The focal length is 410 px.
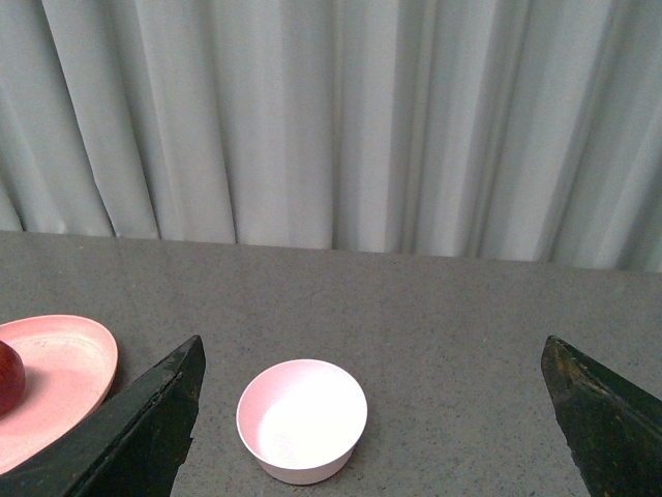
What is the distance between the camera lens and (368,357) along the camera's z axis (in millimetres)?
502

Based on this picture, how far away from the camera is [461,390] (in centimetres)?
45.6

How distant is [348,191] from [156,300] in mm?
348

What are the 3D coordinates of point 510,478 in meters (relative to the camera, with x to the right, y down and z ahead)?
(0.162, 0.204, 0.369)

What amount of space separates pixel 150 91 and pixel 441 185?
0.477 m

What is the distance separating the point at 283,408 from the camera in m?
0.435

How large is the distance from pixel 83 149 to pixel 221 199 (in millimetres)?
238

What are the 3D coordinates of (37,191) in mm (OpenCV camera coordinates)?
(-524, -111, 727)

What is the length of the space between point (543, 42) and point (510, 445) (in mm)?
523

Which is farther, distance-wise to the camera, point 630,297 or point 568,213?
point 568,213

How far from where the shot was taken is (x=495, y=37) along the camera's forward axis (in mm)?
551

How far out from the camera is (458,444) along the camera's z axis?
1.308 feet

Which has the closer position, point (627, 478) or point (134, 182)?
point (627, 478)

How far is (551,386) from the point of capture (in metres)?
0.096

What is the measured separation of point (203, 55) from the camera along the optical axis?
57.6cm

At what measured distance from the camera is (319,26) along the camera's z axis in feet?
1.817

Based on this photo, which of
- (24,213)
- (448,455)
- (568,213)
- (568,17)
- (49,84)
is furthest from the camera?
(24,213)

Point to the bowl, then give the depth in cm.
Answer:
(302,419), 42.4 cm
